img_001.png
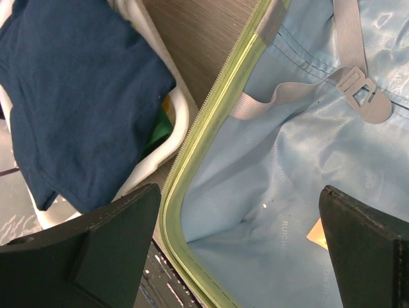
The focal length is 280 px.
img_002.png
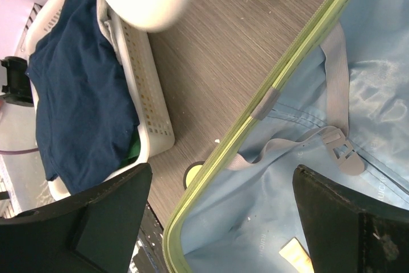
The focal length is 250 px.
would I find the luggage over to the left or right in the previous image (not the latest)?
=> right
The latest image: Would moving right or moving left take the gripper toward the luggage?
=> right
